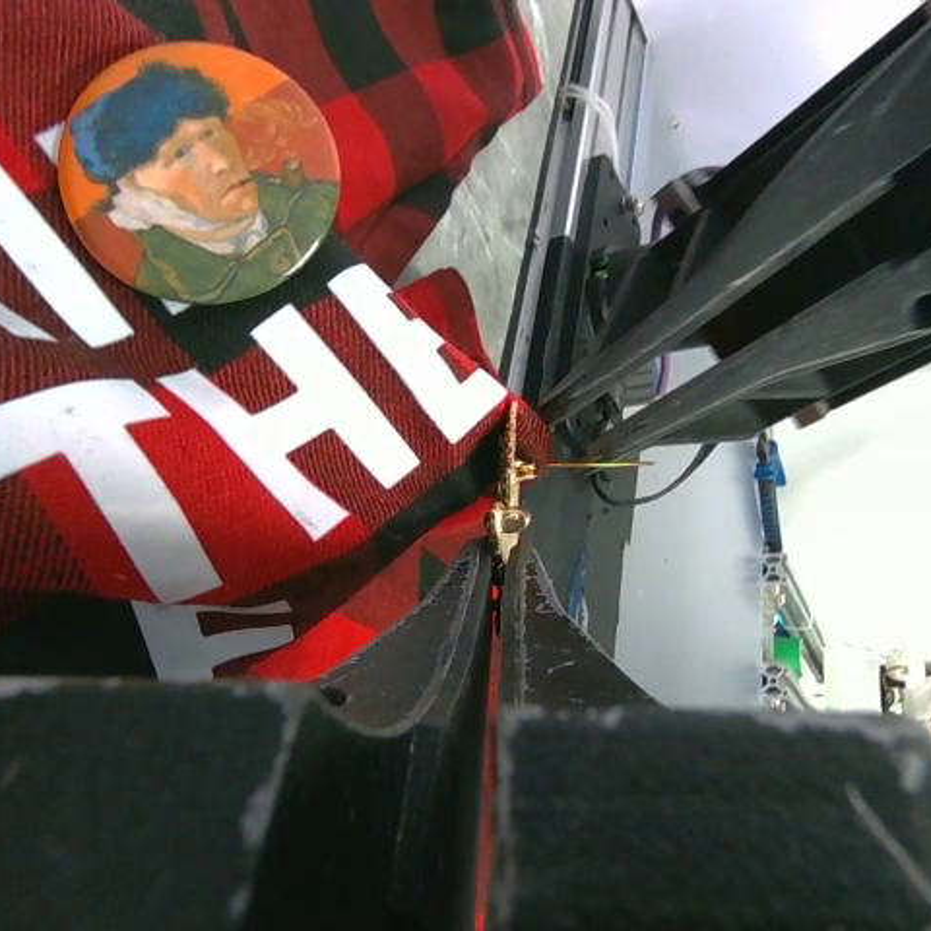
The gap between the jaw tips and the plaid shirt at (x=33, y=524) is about 79 mm.
